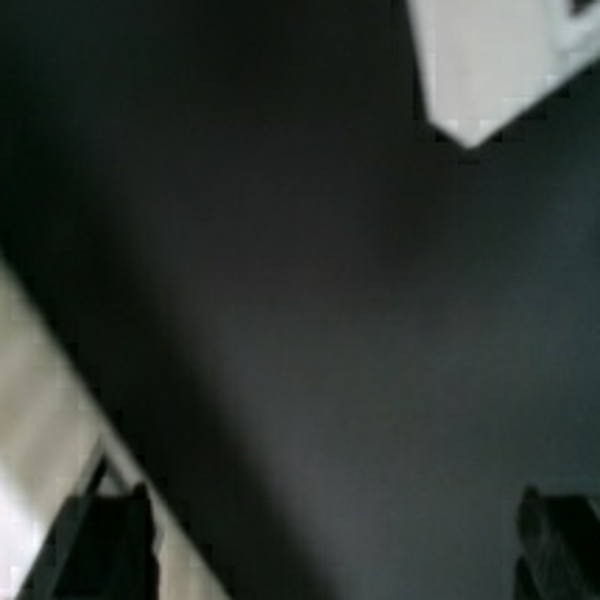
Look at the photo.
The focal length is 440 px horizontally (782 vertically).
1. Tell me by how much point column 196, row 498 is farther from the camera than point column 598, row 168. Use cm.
Approx. 2.1 cm.
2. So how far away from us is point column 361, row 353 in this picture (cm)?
Approx. 12.8 cm.
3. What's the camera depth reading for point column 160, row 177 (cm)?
Approx. 12.2 cm.
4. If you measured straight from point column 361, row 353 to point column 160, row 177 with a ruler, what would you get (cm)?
Approx. 6.3 cm.
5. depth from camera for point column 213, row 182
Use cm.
Approx. 12.2 cm.
